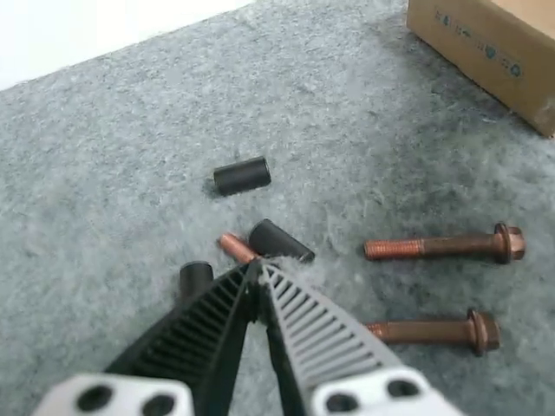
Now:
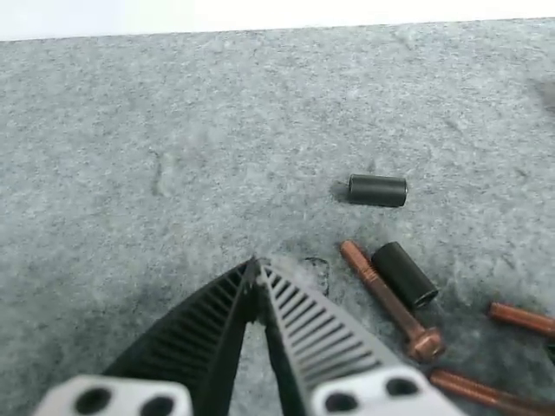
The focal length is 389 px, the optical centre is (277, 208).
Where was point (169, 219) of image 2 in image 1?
[48, 276]
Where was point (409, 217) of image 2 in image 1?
[280, 190]
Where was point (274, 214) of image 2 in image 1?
[152, 233]
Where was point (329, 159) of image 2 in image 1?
[196, 160]
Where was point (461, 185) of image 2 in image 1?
[321, 142]
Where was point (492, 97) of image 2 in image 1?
[335, 51]
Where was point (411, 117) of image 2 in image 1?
[265, 93]
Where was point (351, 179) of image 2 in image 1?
[215, 175]
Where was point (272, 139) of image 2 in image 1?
[138, 158]
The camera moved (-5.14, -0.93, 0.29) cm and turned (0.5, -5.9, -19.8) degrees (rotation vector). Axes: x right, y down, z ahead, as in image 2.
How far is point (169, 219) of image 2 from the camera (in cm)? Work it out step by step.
Same point in image 1: (48, 276)
Lens distortion: small
With the camera's turn undone = (48, 276) rotated by (-0.5, 5.9, 19.8) degrees = (89, 205)
Parallax in x = 89 − 169 = -80 px
Pixels from centre = 89 − 277 = -188 px
Depth = (focal length × move right − pixels from centre × move ahead) / parallax = (389 × (-5.14) − (-188) × 0.29) / (-80) = (-1999.46 − (-54.52)) / (-80) = -1944.94 / (-80) = 24.3 cm
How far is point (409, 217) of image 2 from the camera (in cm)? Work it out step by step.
Same point in image 1: (280, 190)
Lens distortion: small
With the camera's turn undone = (280, 190) rotated by (-0.5, 5.9, 19.8) degrees = (325, 202)
Parallax in x = 325 − 409 = -84 px
Pixels from centre = 325 − 277 = 48 px
Depth = (focal length × move right − pixels from centre × move ahead) / parallax = (389 × (-5.14) − 48 × 0.29) / (-84) = (-1999.46 − 13.92) / (-84) = -2013.38 / (-84) = 24.0 cm
